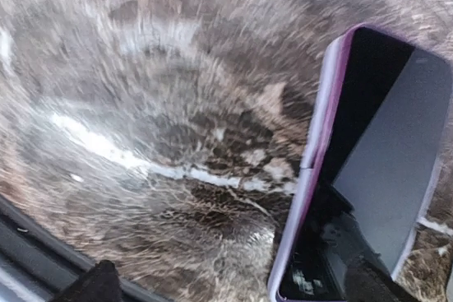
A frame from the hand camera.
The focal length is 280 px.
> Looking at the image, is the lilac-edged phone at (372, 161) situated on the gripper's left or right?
Right for the lilac-edged phone at (372, 161).
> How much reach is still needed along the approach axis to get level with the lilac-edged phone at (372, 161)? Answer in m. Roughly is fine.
0.06 meters.
